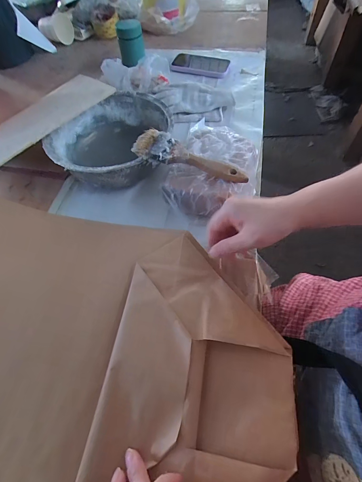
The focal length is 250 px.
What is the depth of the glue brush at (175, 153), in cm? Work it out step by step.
Opposite edges: (135, 141), (248, 178)
Real span across the line of sight ≈ 17.8 cm
Span in pixels = sqrt((248 - 135)^2 + (178 - 141)^2) = 119 px
Distance from the camera = focal length * real span / span in pixels = 250 * 17.8 / 119 = 37.4 cm
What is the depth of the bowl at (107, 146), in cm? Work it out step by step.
Opposite edges: (64, 169), (166, 105)
Real span across the line of sight ≈ 22.2 cm
Span in pixels = sqrt((166 - 64)^2 + (169 - 105)^2) = 120 px
Distance from the camera = focal length * real span / span in pixels = 250 * 22.2 / 120 = 46.2 cm
